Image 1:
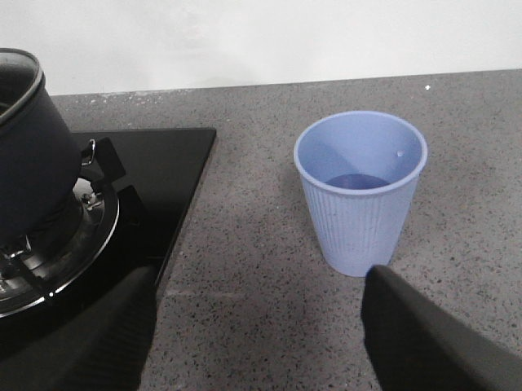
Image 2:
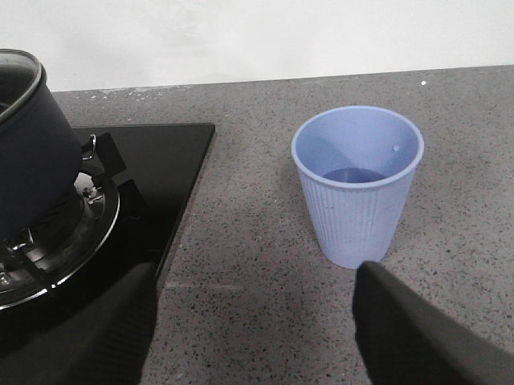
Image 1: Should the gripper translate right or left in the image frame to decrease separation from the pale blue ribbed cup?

right

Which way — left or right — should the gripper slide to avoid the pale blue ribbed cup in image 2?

left

